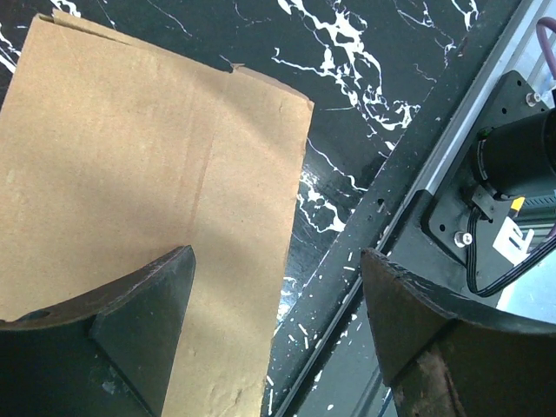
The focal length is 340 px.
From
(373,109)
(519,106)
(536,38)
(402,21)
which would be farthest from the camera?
(536,38)

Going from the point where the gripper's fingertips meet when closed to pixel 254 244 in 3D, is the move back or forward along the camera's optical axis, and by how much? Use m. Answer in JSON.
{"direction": "forward", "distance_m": 0.019}

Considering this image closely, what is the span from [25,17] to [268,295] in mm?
215

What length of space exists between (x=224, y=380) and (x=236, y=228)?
7.4 centimetres

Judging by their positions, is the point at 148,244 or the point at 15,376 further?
the point at 148,244

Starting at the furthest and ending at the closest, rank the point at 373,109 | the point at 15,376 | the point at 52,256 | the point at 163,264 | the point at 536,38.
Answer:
the point at 536,38, the point at 373,109, the point at 52,256, the point at 163,264, the point at 15,376

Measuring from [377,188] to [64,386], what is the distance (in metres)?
0.265

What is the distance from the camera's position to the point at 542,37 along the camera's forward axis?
347mm

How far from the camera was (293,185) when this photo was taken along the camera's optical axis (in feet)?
0.580

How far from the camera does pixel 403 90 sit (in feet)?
0.960

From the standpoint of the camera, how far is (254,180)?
0.571 feet

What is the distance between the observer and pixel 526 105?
33.1 cm

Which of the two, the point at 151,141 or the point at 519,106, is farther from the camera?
the point at 519,106

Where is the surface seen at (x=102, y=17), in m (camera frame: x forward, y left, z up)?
(0.213, 0.113, 0.123)

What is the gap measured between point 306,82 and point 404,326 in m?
0.211

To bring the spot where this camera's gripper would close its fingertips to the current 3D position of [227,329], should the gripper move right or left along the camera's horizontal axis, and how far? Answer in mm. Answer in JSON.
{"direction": "left", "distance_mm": 24}

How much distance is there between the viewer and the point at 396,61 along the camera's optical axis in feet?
0.962

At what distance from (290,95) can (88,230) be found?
0.122 m

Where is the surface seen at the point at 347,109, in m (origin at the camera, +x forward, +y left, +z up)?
(0.270, -0.054, 0.081)

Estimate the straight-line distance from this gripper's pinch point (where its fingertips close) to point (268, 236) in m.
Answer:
0.023

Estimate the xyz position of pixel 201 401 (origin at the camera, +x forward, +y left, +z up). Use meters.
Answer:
(0.159, 0.037, -0.090)

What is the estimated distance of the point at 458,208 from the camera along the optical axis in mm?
288

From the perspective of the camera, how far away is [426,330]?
81 mm

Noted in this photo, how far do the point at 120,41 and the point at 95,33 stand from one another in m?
0.011

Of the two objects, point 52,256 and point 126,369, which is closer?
point 126,369

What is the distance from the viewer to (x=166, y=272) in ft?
0.372

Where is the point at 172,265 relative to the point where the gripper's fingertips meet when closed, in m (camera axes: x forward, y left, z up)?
(-0.029, 0.036, 0.000)
